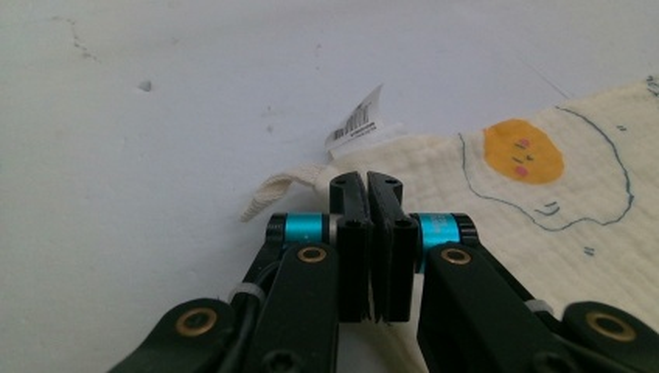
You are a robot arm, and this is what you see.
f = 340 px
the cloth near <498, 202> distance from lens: 133 mm.
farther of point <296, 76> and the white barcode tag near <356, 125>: Point <296, 76>.
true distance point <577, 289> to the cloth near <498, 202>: 39 mm.
